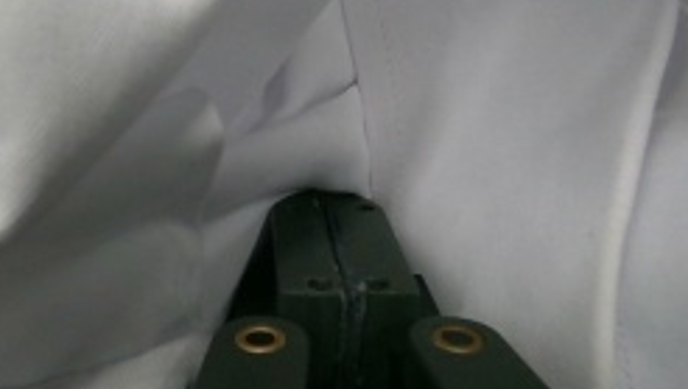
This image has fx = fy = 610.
The surface at (613, 23) is less than 26 centimetres from camera, true? Reply YES or NO.
YES
How long would a straight line from the surface at (211, 244) to the surface at (613, 23) be?
About 9.3 centimetres
i need the depth for the surface at (297, 295)
About 7.8 centimetres
Could you estimate how far the surface at (605, 62) is from the camera?
About 12.8 centimetres
